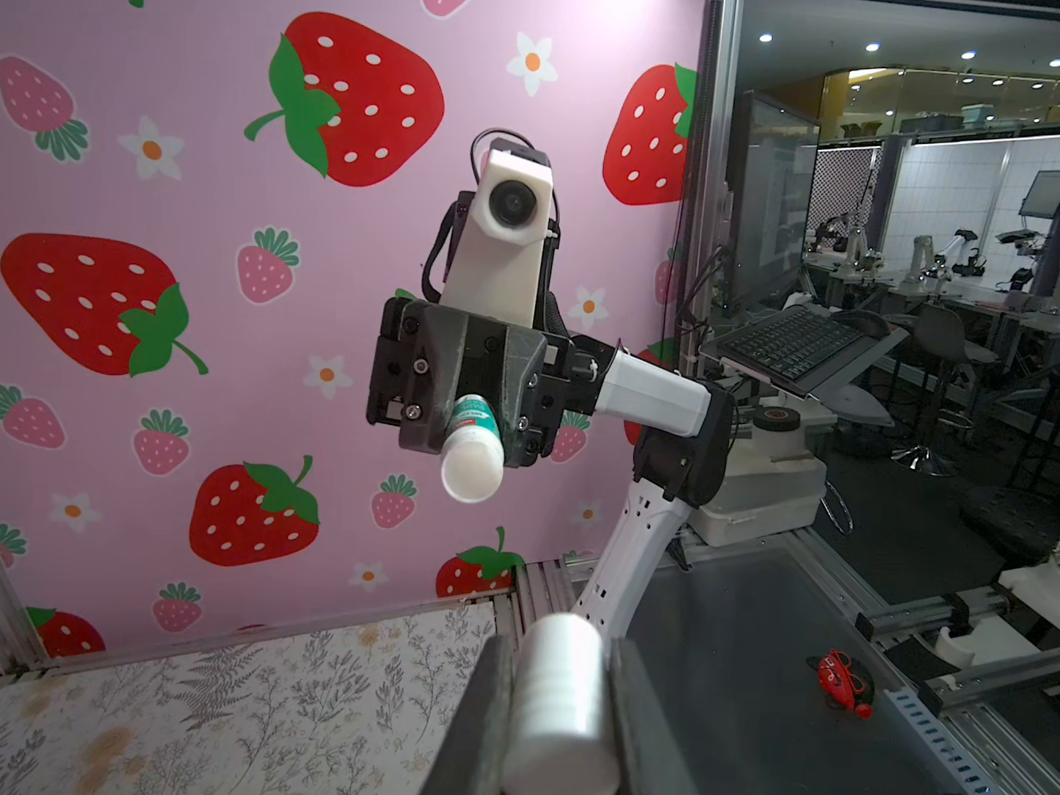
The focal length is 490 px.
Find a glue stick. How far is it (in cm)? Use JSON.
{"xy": [474, 452], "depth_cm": 20.4}
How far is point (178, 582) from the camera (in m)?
0.72
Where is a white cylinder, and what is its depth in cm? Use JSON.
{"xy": [562, 760], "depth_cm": 6.4}
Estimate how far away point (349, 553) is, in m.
0.76
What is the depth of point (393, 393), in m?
0.25
